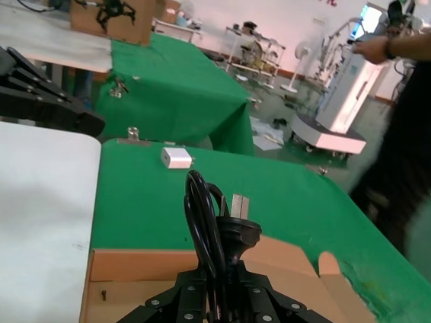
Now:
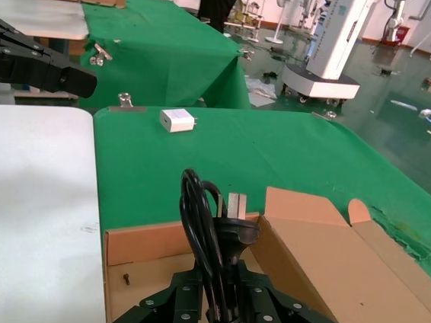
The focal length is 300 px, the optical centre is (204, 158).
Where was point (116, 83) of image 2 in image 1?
[129, 115]
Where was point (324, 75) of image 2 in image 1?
[331, 128]
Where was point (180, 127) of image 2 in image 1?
[178, 165]
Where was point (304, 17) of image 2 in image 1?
[320, 70]
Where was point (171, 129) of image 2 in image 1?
[169, 166]
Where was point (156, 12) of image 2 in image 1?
[177, 54]
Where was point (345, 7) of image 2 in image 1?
[356, 67]
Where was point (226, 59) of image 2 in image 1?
[234, 105]
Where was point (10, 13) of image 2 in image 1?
[46, 42]
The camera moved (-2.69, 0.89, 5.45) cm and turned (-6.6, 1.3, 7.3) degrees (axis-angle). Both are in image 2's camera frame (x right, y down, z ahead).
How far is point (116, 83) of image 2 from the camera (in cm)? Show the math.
In image 1: (129, 115)
Lens distortion: small
Without the rotation = (129, 115) rotated by (6.6, -1.3, -7.3) degrees = (113, 89)
Parallax in y = 89 − 83 = 6 px, too small to triangulate
Estimated depth ≈ 105.7 cm
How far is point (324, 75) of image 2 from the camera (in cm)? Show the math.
In image 1: (331, 128)
Lens distortion: small
Without the rotation = (331, 128) rotated by (6.6, -1.3, -7.3) degrees = (319, 77)
Parallax in x = 319 − 324 = -5 px, too small to triangulate
Estimated depth ≈ 294.3 cm
